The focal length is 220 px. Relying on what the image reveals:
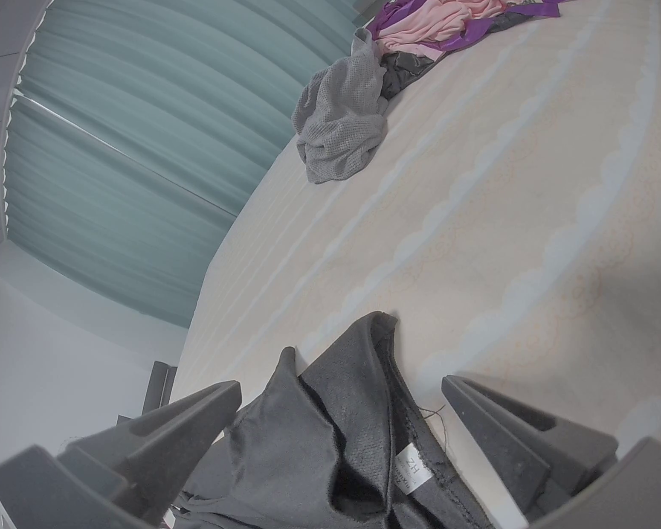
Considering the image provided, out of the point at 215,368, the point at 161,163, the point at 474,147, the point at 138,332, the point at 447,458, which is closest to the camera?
the point at 447,458

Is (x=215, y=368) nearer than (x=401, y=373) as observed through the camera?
No

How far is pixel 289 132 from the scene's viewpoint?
128.3cm

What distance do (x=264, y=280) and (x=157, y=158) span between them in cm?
157.6

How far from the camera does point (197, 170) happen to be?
1.320m

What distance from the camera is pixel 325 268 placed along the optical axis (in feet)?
0.715

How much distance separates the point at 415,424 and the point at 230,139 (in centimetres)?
160.8

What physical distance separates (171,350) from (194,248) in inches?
48.69

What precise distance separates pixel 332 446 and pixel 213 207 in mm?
1727

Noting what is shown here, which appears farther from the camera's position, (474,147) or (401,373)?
(474,147)

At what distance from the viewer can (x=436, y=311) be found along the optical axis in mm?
113

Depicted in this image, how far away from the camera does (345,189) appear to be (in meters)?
0.261

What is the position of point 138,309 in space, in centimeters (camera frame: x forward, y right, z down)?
(193.5, -210.7, 46.7)

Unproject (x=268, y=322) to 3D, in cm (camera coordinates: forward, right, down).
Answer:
(27.0, -8.0, 7.3)

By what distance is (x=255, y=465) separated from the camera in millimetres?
156

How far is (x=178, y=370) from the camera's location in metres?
0.892

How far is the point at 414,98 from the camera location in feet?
0.786

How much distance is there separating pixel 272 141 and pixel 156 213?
1066mm

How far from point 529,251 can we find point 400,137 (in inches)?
7.51

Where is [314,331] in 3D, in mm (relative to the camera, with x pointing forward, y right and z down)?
(189, -15, 58)

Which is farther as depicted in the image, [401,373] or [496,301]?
[401,373]

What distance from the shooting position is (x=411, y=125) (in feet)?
0.700

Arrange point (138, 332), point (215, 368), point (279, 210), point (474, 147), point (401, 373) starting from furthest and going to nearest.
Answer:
point (138, 332) → point (279, 210) → point (215, 368) → point (474, 147) → point (401, 373)
